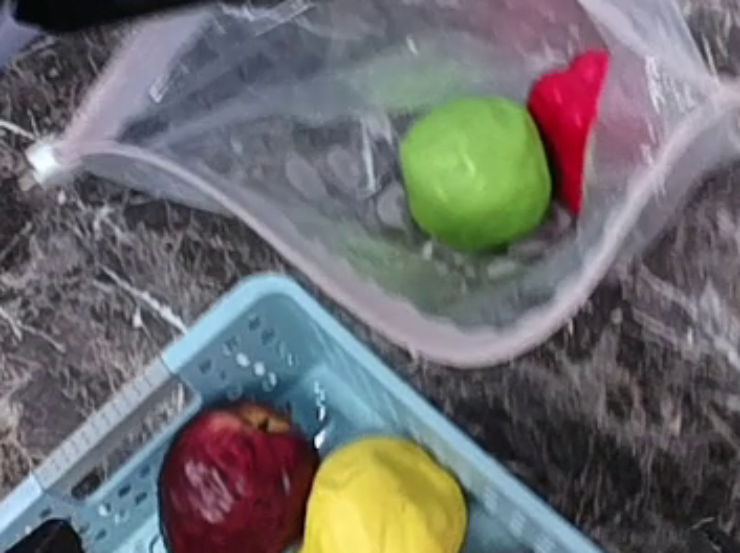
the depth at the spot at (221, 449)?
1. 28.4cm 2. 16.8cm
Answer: 1
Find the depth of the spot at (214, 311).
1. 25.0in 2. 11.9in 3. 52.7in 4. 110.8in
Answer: 2
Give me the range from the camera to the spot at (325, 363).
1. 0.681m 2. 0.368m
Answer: 2
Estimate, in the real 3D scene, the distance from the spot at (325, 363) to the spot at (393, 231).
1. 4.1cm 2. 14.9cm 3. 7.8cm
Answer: 3
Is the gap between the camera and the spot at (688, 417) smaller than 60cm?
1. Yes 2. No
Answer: 1
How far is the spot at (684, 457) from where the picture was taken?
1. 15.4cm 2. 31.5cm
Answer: 2
